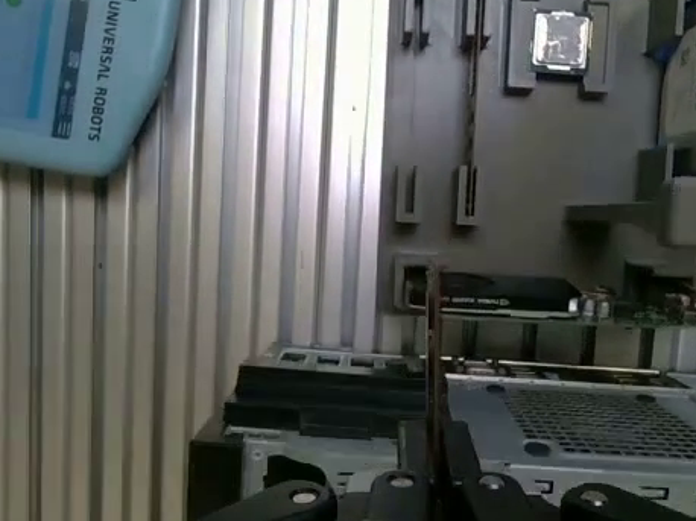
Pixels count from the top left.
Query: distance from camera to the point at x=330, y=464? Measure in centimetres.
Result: 21.7 cm
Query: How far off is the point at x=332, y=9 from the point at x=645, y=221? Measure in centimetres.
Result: 23.0 cm
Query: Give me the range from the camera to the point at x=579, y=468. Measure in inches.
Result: 8.4 in
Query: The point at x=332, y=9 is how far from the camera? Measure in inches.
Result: 14.8 in
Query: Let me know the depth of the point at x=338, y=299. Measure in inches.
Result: 15.2 in
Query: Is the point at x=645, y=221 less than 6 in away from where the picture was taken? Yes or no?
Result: no
